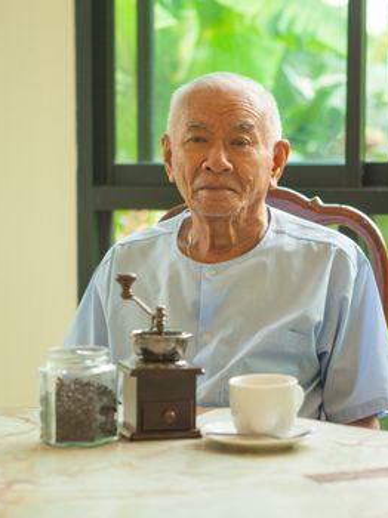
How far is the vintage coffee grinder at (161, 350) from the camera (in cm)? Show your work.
Edge pixels: (134, 274), (138, 440)
Real span: about 23.3 cm
Apparent span = sqrt((138 - 134)^2 + (440 - 274)^2) = 166 px
Focal length: about 1190 px
Depth = focal length * real span / apparent span = 1190 * 23.3 / 166 = 167.0 cm
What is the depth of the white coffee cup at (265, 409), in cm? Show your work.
Edge pixels: (228, 401), (303, 401)
Real span: about 10.1 cm
Apparent span = 303 - 228 = 75 px
Depth = focal length * real span / apparent span = 1190 * 10.1 / 75 = 160.3 cm
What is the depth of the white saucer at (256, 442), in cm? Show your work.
Edge pixels: (200, 429), (310, 433)
Real span: about 14.8 cm
Apparent span = sqrt((310 - 200)^2 + (433 - 429)^2) = 110 px
Depth = focal length * real span / apparent span = 1190 * 14.8 / 110 = 160.1 cm
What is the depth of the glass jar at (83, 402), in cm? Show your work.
Edge pixels: (79, 346), (79, 446)
Real span: about 13.6 cm
Apparent span = 446 - 346 = 100 px
Depth = focal length * real span / apparent span = 1190 * 13.6 / 100 = 161.8 cm
